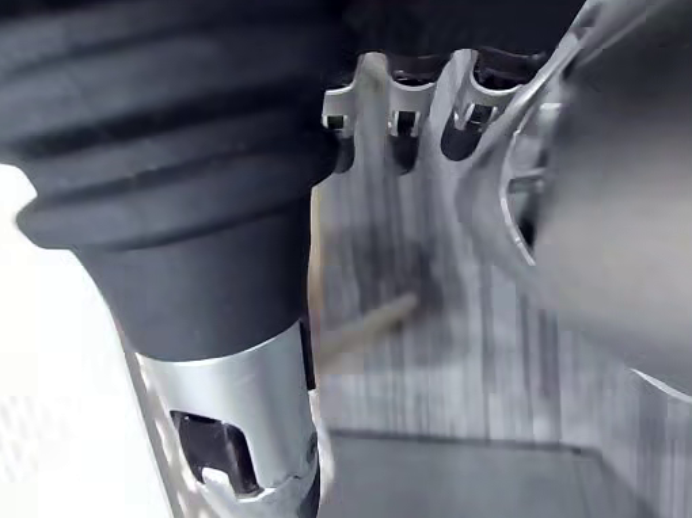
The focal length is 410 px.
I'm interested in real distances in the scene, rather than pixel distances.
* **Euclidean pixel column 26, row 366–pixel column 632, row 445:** 69.4 cm
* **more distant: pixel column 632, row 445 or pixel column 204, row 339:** pixel column 632, row 445
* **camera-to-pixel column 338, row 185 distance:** 65.3 cm
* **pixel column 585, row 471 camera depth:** 57.8 cm
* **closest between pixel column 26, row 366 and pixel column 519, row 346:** pixel column 26, row 366
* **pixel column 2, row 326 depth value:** 28.0 cm
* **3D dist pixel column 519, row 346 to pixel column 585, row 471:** 18.8 cm
